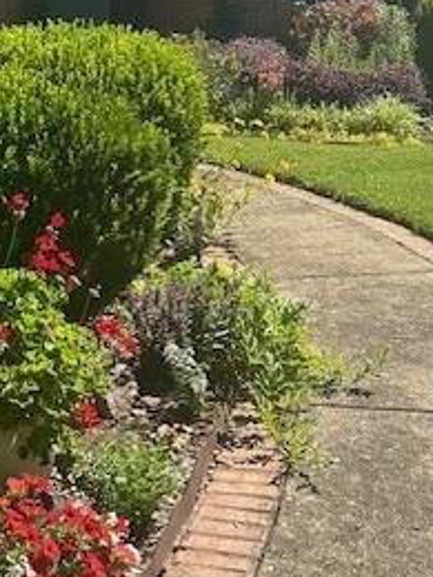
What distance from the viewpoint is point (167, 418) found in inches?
169

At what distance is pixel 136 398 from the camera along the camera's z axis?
444cm

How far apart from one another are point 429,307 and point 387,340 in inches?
24.5

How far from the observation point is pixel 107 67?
212 inches

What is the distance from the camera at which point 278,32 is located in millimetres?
16237

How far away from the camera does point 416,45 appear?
14265 mm

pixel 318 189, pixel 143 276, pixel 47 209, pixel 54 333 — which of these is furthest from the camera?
pixel 318 189

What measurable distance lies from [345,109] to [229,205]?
547cm

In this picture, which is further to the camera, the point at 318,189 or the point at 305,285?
the point at 318,189

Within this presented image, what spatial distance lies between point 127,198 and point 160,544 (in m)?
1.62

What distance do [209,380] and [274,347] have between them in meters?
0.32

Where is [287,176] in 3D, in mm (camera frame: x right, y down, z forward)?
(626, -988, 9053)

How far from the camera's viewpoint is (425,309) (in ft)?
18.6

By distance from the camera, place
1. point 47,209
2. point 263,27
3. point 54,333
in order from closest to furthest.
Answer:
1. point 54,333
2. point 47,209
3. point 263,27

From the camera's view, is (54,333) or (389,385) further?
(389,385)

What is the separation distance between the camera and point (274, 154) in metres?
10.1

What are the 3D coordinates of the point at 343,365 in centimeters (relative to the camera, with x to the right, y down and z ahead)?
(57, 34, 474)

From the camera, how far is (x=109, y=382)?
4.32 meters

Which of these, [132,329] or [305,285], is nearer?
[132,329]

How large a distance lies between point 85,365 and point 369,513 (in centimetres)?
108

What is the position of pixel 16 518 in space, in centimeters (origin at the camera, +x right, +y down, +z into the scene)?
(-54, 61, 290)

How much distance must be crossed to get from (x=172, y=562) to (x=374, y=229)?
436cm

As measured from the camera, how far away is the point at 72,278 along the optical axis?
399 centimetres
